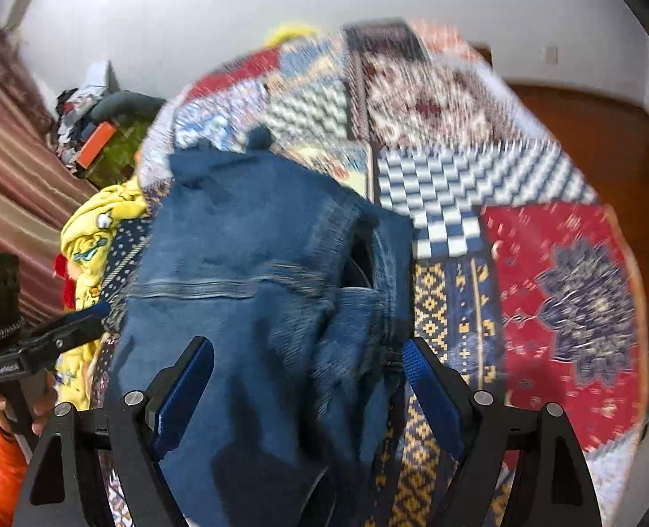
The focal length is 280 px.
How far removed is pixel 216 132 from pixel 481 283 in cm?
50.9

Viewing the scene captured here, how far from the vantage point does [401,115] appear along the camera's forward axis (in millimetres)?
307

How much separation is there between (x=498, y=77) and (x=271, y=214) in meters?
0.466

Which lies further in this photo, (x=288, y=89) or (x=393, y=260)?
(x=288, y=89)

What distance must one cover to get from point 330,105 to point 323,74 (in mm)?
67

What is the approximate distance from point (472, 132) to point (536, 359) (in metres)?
0.260

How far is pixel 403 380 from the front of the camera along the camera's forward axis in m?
0.154

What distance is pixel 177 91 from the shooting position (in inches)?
48.05

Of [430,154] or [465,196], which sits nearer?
[465,196]

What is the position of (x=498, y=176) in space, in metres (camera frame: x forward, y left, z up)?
(0.219, -0.169, 0.084)

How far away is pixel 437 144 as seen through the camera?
27.2cm

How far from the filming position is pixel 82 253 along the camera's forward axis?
1.382 feet

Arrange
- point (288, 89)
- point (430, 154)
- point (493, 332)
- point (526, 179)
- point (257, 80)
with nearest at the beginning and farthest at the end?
point (493, 332), point (526, 179), point (430, 154), point (288, 89), point (257, 80)

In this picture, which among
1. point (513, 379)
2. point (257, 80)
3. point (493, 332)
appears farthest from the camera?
point (257, 80)

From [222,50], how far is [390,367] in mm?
1524

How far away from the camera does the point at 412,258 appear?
0.194 m

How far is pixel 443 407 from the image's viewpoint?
72 mm

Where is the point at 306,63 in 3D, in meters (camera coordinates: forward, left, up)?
(0.391, 0.025, 0.351)

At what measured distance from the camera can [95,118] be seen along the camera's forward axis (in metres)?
0.953

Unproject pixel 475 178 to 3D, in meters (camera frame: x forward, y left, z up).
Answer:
(0.228, -0.146, 0.082)

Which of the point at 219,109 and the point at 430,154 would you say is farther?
the point at 219,109

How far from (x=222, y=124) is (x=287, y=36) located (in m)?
0.916

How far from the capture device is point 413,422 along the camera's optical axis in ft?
0.447
